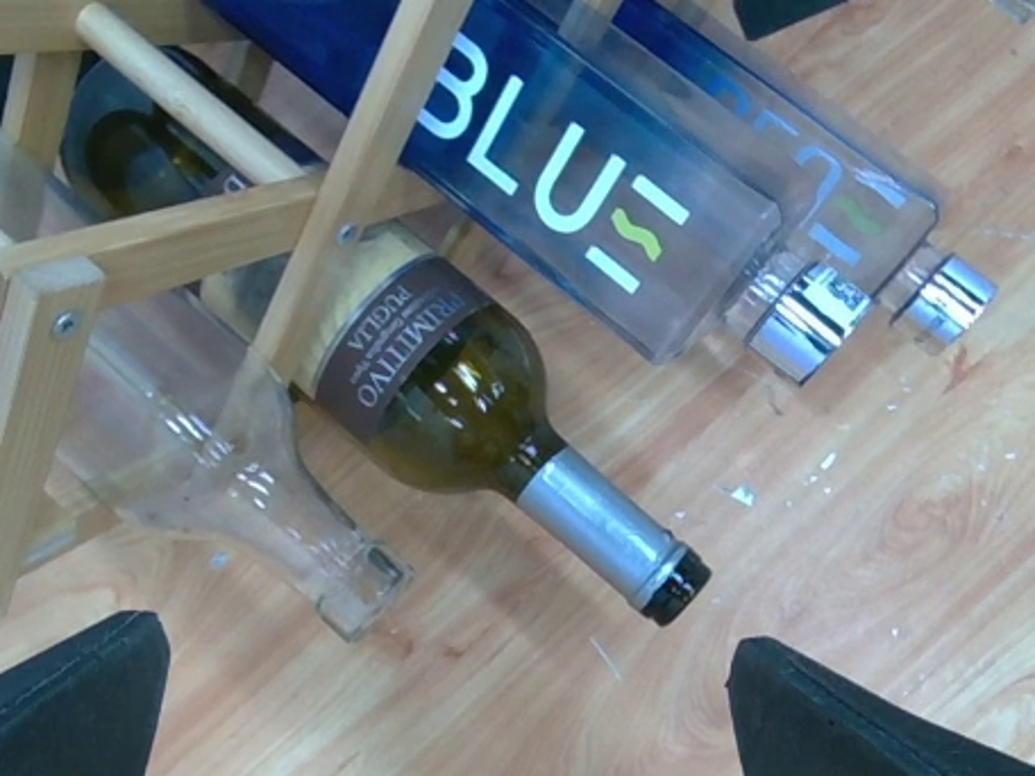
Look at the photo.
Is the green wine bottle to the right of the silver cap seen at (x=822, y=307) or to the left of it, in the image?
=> left
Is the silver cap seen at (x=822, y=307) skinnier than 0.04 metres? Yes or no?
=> yes
